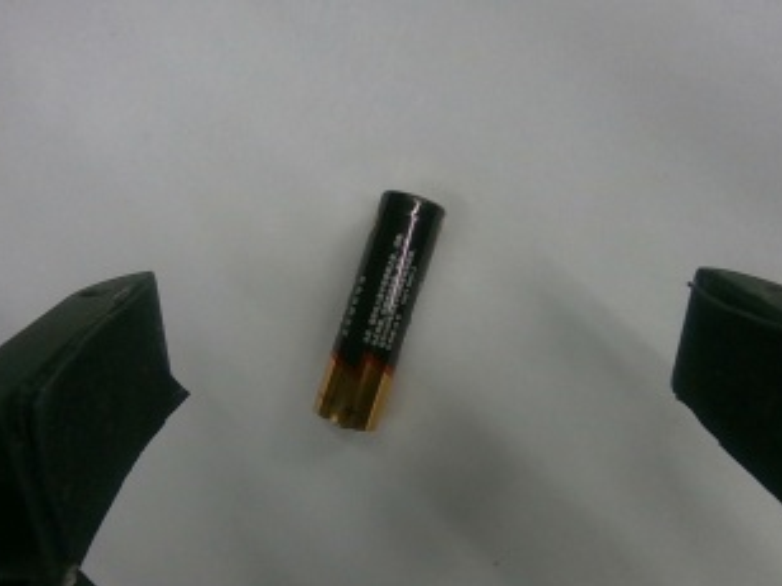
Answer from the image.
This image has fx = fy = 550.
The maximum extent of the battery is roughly forty-nine millimetres.
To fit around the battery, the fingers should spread fourteen millimetres.
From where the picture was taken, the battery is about one hundred fifteen millimetres away.
